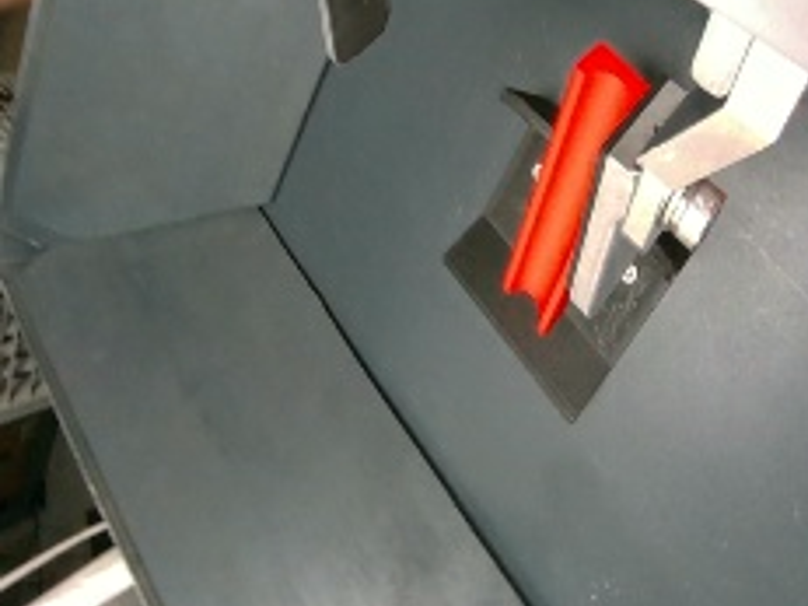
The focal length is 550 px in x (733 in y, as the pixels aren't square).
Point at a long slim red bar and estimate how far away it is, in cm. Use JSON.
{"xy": [603, 92], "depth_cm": 25.8}
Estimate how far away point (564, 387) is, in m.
0.351
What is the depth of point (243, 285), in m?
0.493
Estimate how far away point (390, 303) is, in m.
0.454
